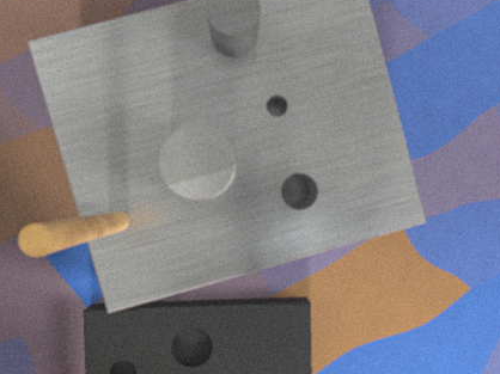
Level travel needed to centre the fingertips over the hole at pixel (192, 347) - 1.6 inches
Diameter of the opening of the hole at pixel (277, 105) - 0.2 inches
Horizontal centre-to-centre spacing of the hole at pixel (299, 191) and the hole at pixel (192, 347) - 2.4 inches
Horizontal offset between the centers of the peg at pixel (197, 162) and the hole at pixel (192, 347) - 2.3 inches
